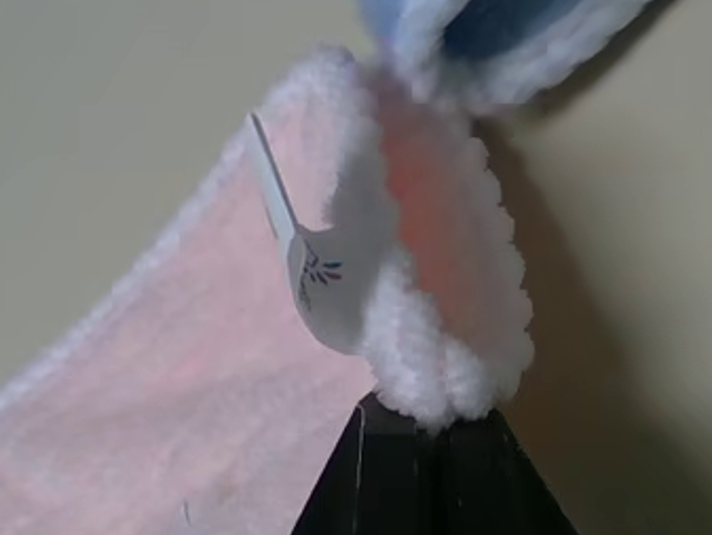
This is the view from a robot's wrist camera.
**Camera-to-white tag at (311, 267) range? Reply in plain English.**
It's roughly 13.4 centimetres from the lens.

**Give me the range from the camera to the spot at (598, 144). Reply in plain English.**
Roughly 15.1 centimetres.

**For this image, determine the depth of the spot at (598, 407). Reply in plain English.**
13.3 centimetres or so.

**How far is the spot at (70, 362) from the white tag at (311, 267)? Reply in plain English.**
I get 11.5 centimetres.

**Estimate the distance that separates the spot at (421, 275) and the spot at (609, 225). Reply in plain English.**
Roughly 3.5 centimetres.

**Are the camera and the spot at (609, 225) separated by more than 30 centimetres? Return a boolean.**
False

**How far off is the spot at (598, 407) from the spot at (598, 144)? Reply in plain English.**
approx 4.8 centimetres

